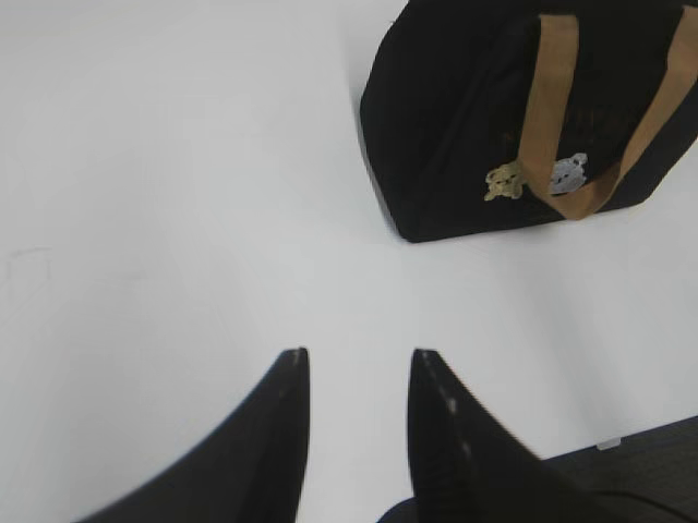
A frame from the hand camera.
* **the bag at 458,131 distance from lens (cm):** 31.3
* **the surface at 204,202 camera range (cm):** 41.0
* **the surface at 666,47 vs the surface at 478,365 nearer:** surface at 666,47
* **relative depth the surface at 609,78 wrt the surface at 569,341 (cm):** -9.1
